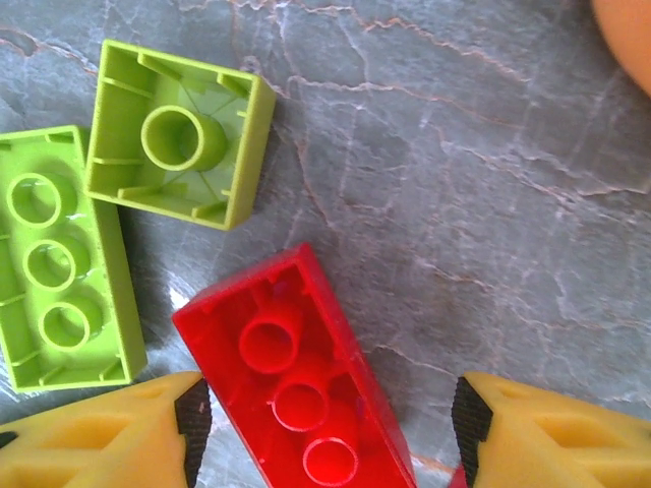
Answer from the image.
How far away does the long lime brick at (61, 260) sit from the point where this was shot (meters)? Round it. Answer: 0.10m
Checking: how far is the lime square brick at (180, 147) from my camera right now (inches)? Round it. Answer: 4in
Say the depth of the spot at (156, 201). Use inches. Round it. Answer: 3in
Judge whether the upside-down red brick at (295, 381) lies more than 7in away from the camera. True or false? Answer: False
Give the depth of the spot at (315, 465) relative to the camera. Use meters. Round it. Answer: 0.09m
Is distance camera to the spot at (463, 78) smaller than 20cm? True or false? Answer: True
